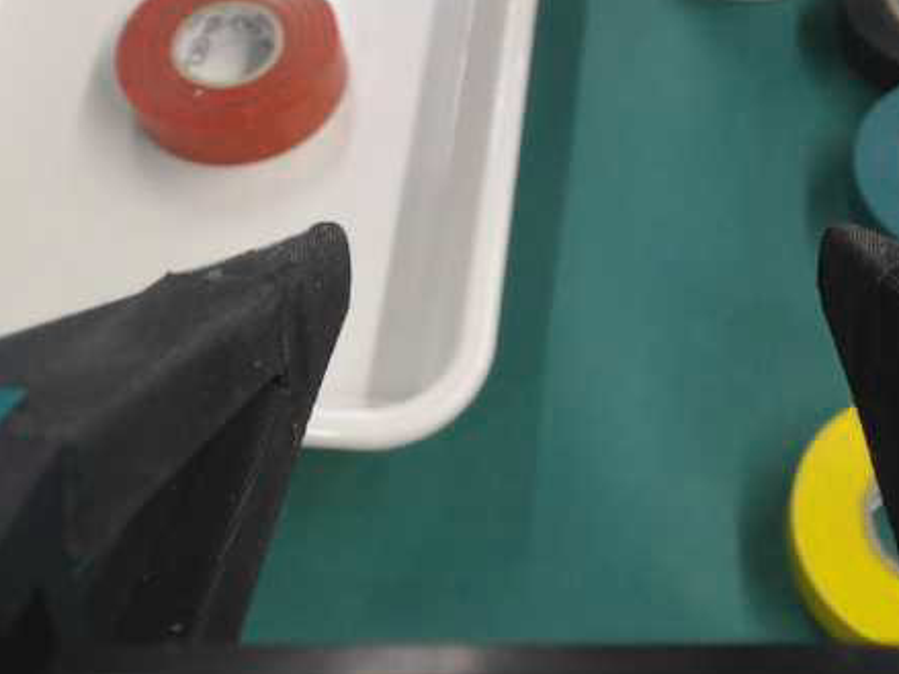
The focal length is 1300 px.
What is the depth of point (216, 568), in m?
0.127
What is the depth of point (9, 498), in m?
0.089
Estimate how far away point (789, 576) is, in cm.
36.2
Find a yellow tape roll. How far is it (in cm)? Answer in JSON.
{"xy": [857, 591], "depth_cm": 34.5}
